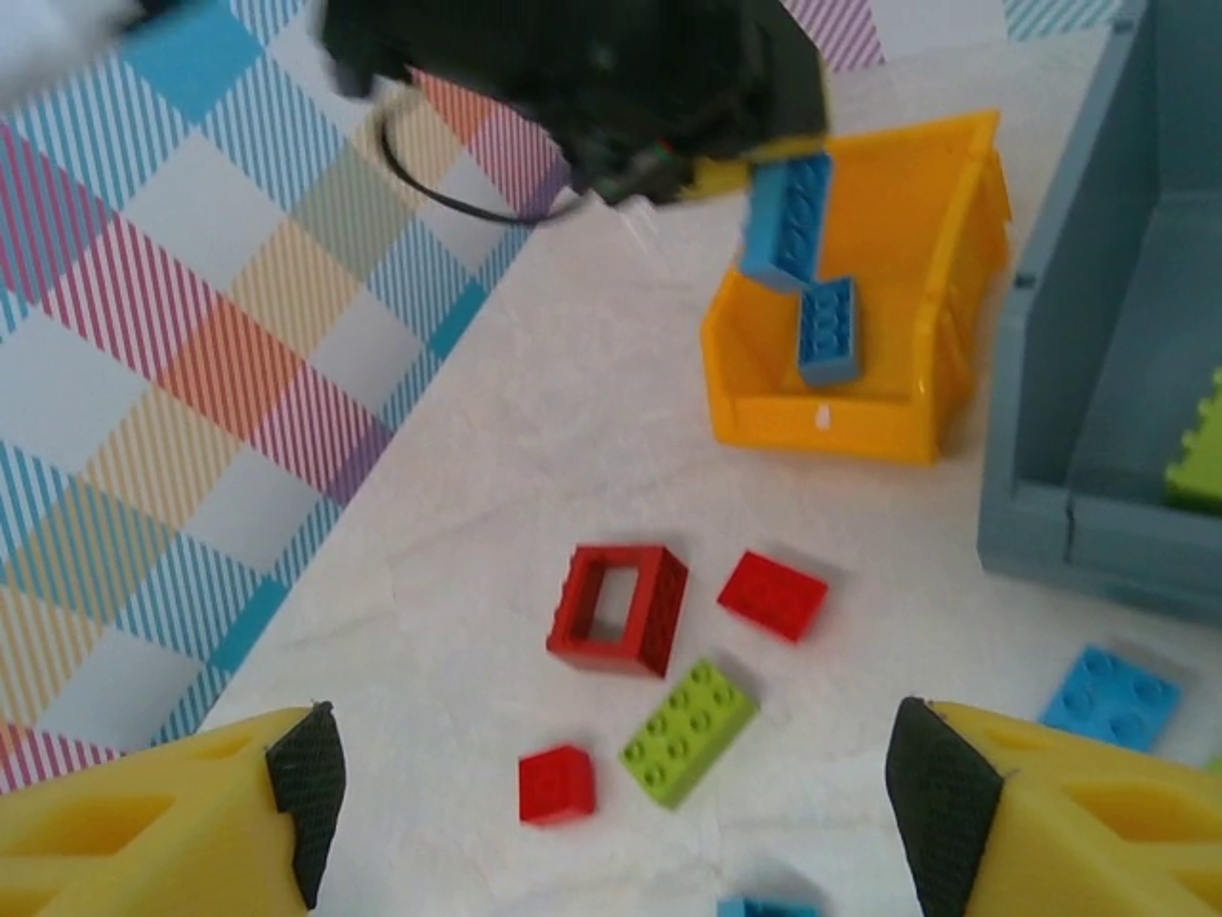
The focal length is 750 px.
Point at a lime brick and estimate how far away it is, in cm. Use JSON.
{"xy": [688, 726], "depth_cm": 34.7}
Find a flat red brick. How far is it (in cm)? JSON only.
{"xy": [774, 593], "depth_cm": 35.8}
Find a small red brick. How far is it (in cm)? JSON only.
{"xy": [556, 784], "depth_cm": 36.4}
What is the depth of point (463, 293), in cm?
76.0
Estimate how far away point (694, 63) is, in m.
0.26
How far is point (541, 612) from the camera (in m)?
0.46
